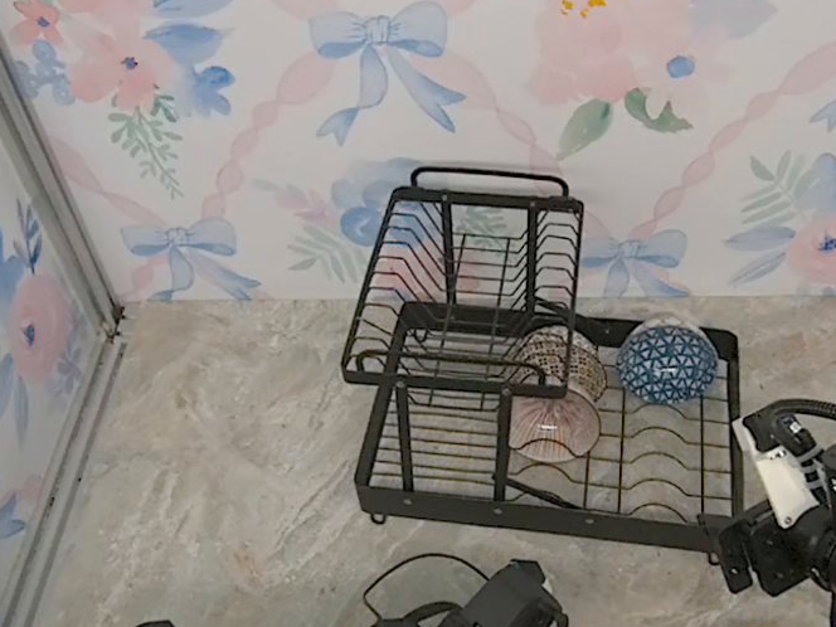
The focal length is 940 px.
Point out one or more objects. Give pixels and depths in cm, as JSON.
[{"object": "blue triangle pattern bowl", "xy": [662, 361], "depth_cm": 113.3}, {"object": "brown checker pattern bowl", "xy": [586, 369], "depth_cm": 111.2}]
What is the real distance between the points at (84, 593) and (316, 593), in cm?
23.9
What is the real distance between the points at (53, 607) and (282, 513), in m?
0.25
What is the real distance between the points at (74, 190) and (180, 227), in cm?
12.5
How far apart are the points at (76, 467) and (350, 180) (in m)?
0.46
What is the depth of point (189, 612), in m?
0.96
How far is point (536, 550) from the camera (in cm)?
100.3
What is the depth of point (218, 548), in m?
1.01
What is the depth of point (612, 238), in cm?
119.1
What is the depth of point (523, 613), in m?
0.71
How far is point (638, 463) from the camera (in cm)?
106.6
